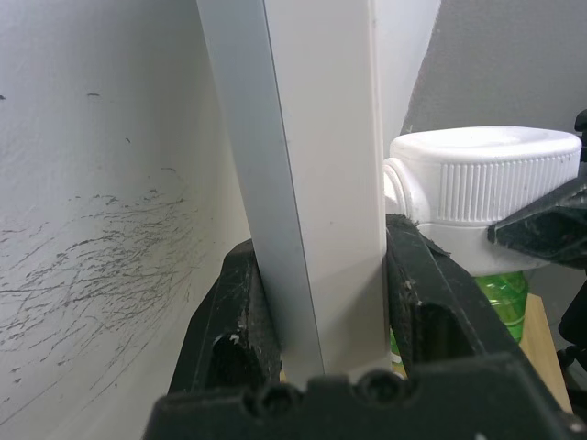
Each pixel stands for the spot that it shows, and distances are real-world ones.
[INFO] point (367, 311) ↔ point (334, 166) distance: 3.2 cm
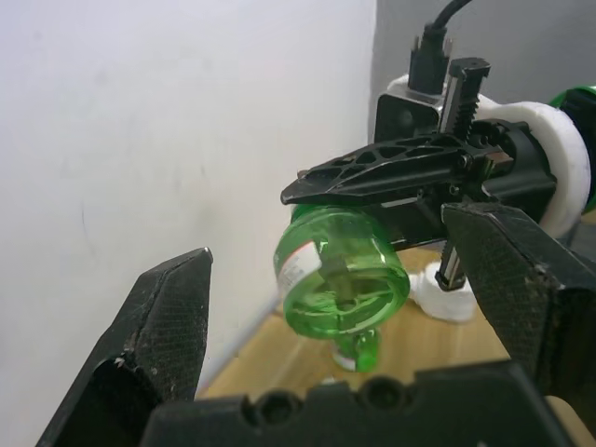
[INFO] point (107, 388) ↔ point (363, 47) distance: 58.7 cm
